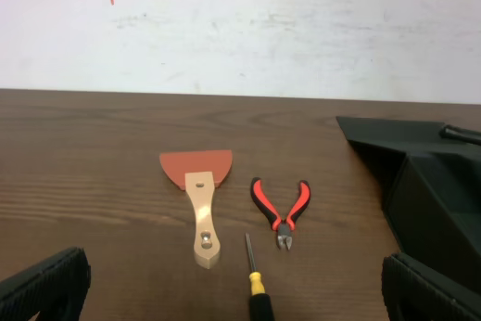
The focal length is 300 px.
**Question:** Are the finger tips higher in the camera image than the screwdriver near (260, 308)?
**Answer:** yes

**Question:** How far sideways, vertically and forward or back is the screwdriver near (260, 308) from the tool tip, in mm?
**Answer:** right 19; down 139; forward 92

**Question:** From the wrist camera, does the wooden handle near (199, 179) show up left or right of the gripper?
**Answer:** left

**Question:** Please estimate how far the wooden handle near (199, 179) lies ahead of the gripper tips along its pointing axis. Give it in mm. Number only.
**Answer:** 248

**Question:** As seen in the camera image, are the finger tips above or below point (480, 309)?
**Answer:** above

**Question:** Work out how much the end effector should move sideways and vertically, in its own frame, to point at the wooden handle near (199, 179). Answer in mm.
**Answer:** left 46; down 110

